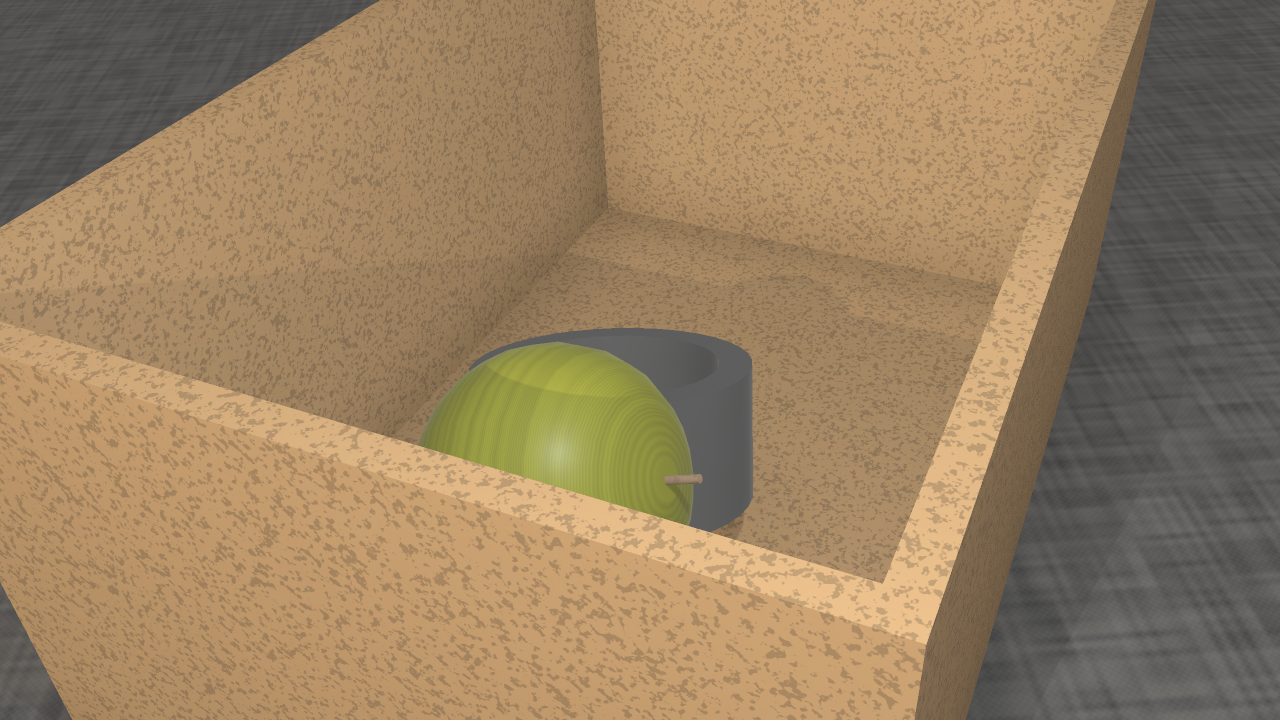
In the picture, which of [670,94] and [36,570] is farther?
[670,94]

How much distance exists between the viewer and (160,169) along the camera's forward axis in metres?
0.354

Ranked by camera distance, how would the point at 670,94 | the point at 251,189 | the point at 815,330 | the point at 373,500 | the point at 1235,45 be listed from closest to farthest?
the point at 373,500
the point at 251,189
the point at 815,330
the point at 670,94
the point at 1235,45

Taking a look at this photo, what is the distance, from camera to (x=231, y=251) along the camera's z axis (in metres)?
0.390

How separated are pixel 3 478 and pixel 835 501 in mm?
285

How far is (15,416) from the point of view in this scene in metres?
0.286

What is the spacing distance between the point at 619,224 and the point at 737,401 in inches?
10.14

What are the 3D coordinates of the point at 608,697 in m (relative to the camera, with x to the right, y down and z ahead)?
(-0.006, 0.069, 0.246)

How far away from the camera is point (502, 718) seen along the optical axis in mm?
269

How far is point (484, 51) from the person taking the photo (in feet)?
1.646

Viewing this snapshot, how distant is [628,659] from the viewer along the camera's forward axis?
0.773 ft

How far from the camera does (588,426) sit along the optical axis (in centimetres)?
30.5

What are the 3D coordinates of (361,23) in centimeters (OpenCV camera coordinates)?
(-9.9, -12.0, 42.9)

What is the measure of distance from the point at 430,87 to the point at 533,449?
0.726ft

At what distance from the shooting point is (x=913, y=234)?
1.905ft

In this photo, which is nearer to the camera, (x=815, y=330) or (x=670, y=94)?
(x=815, y=330)

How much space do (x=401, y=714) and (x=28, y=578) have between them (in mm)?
127

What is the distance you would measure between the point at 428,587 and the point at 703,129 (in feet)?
1.278

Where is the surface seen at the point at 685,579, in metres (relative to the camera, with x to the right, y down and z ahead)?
(0.008, 0.039, 0.214)

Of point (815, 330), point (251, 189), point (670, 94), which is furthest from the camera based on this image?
point (670, 94)

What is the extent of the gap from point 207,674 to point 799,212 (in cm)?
37.5

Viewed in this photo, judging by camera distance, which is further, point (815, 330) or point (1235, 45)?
point (1235, 45)

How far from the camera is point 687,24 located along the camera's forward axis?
0.568 m
